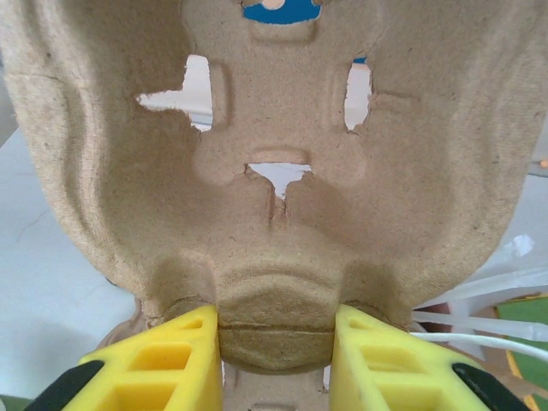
Input: Need depth of point (193, 365) from the camera.
Output: 63 mm.
Input: Need depth of point (500, 91) from the camera.
Output: 63 mm.
Input: Need depth of point (160, 56) from the camera.
Output: 86 mm.
Input: Need depth of point (314, 328) from the camera.
Output: 84 mm.
Input: Need depth of point (26, 321) from the camera.
Output: 472 mm.
Input: Need depth of point (342, 204) from the camera.
Output: 100 mm.
Input: how far away is point (342, 204) from point (500, 91)
Output: 48 mm.
Input: Tell me the distance between the camera and point (68, 222).
Output: 76 mm.
